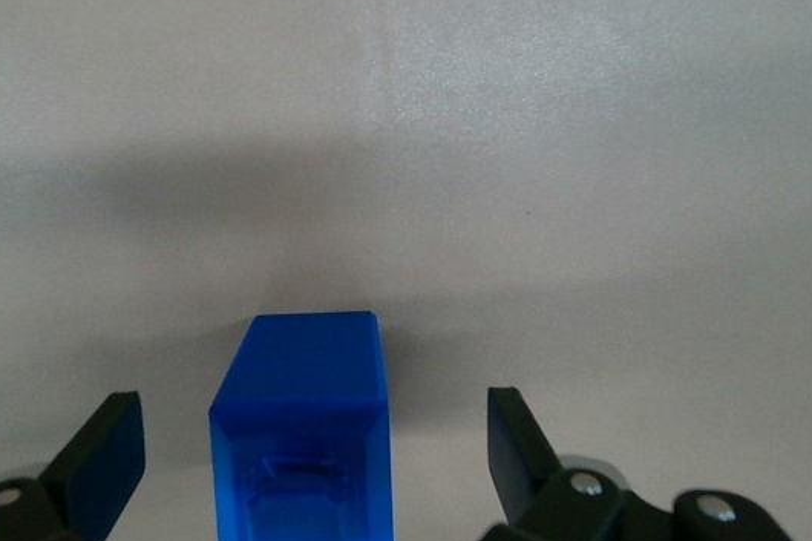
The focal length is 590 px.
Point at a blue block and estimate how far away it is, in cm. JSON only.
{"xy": [297, 416], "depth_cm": 14.7}
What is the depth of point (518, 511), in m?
0.109
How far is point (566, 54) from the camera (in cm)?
20.7
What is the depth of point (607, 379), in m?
0.219
